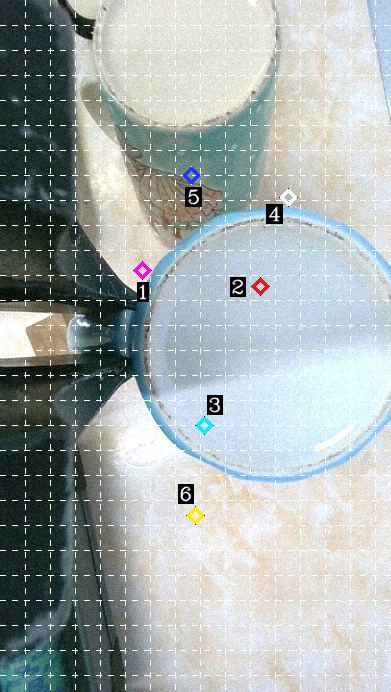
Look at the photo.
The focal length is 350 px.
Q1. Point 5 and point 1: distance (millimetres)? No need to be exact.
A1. 118

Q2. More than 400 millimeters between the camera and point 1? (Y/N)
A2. N

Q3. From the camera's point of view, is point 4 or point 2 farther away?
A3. point 4

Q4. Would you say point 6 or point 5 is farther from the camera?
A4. point 6

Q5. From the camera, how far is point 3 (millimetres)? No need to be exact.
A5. 99

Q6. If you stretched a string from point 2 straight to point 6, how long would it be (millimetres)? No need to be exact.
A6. 225

